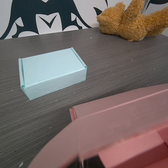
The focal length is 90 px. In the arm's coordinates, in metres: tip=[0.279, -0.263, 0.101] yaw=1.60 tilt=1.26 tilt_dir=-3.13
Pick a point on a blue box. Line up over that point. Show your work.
Blue box: at (50, 69)
Going straight down, the gripper lands at: (77, 154)
Error right in the image ≈ -0.069 m
Error up in the image ≈ 0.149 m
Image right, in the arm's axes = (cos(yaw), sin(yaw)) = (cos(1.60), sin(1.60)) = (-0.029, 1.000)
Image up, in the arm's axes = (-sin(yaw), cos(yaw)) = (-1.000, -0.029)
Move = error right * image right + error up * image up = -0.069 * (-0.029, 1.000) + 0.149 * (-1.000, -0.029) = (-0.147, -0.073) m
Goal = tip + move = (0.279, -0.263) + (-0.147, -0.073) = (0.132, -0.336) m
Length of the move = sqrt((-0.147)^2 + (-0.073)^2) = 0.164 m
Lined up before moving (within 0.02 m)? 0.164 >= 0.02, so no
